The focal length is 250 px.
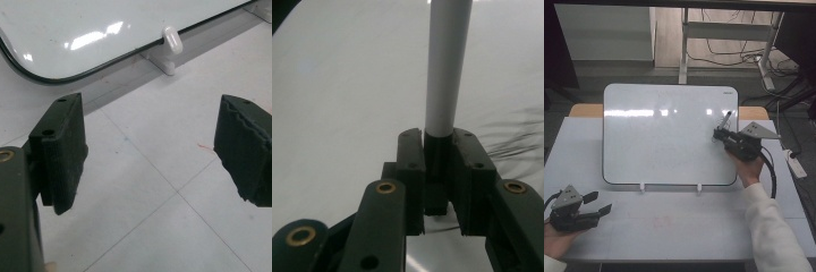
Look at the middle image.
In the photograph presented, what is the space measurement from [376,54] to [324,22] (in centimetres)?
11.8

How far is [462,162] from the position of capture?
8.0cm

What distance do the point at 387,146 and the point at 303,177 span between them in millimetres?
70

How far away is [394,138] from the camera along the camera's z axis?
14.8 cm

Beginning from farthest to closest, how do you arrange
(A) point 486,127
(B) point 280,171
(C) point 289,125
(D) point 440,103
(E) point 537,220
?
(C) point 289,125, (B) point 280,171, (A) point 486,127, (D) point 440,103, (E) point 537,220

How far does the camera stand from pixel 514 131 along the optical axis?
11.4 cm

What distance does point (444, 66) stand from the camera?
7.8cm

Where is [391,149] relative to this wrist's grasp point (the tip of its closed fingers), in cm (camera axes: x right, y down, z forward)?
(-2.1, 0.2, 3.3)

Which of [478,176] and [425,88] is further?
[425,88]

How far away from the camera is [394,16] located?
21.0cm

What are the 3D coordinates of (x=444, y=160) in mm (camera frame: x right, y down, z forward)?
(14, 10, 96)

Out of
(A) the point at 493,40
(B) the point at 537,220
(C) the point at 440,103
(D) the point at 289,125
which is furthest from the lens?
(D) the point at 289,125

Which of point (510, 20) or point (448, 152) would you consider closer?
point (448, 152)

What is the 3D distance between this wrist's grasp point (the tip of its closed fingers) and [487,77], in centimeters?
5.7

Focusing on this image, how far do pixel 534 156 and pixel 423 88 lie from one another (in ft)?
0.26

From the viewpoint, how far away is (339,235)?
0.06 metres

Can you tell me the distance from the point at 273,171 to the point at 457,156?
0.17 meters

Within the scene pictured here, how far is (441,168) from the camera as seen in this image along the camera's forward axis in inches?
3.82

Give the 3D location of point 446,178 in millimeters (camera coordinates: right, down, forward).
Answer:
(15, 17, 97)

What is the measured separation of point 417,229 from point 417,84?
103 mm

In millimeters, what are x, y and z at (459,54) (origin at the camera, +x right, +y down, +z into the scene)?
(16, -25, 76)

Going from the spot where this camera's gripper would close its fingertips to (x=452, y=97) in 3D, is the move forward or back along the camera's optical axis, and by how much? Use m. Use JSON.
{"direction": "back", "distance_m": 0.027}

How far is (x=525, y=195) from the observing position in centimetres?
6.6

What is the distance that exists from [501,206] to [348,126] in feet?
0.42

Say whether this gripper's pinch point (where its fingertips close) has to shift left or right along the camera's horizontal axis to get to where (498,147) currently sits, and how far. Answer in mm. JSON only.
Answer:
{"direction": "right", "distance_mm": 31}

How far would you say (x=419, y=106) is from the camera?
5.90 inches

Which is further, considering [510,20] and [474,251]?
[510,20]
